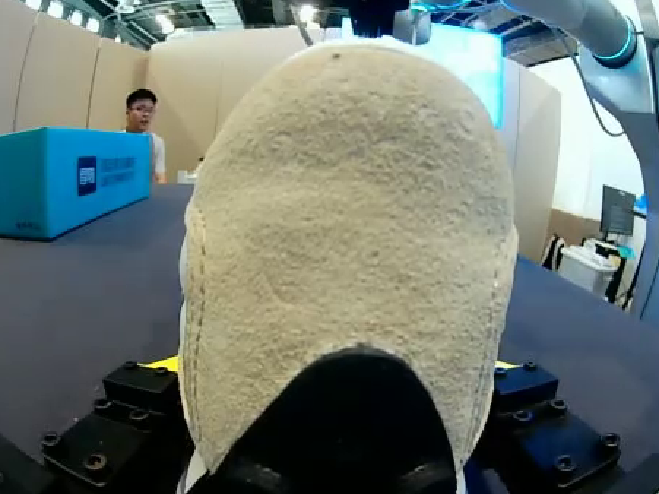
Question: What distance separates the point at (564,110) from the camera? Round it.
Answer: 8 ft

Question: Does the point at (573,110) lie farther from the camera than the point at (164,35)? (yes/no)
Answer: No

Question: Depth-wise, which is further back, the point at (152,221) or the point at (145,59)?
Answer: The point at (145,59)

Question: Give me the depth of the point at (161,50). Round it.
Answer: 7 ft

